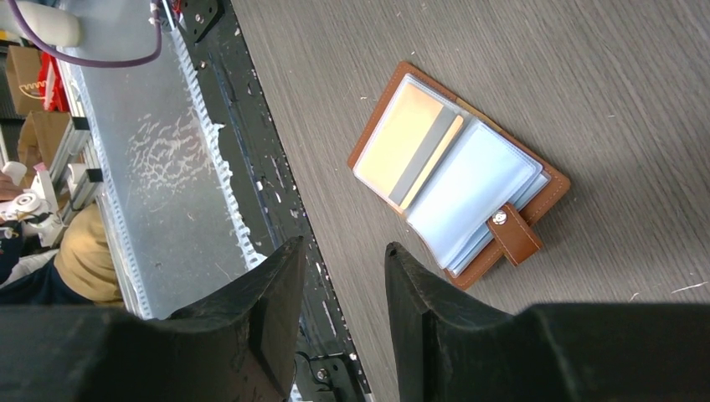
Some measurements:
Tell me how much farther the gripper must advance to line up with the card holder near [456, 172].

10.4 centimetres

do i go right to grab the card holder near [456, 172]?

yes

Which way should the end effector shift to line up with the striped gold card near [406, 151], left or right?

right

